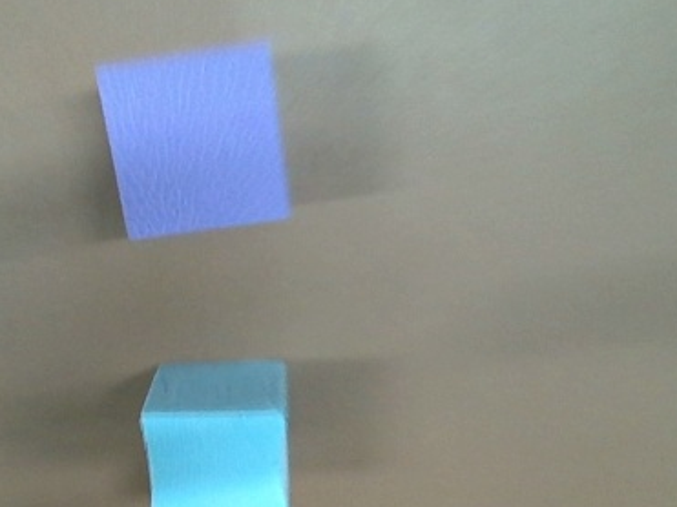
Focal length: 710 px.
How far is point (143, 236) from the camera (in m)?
0.256
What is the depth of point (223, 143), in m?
0.243
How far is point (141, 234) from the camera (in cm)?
25.6
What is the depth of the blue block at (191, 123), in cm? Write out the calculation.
Real size ≈ 5.9 cm
Edges: (182, 53), (205, 229)
Apparent size = √((205 - 182)² + (229 - 53)²) = 177 px
Distance from the camera = focal length × real size / apparent size = 710 × 5.9 / 177 = 23.7 cm
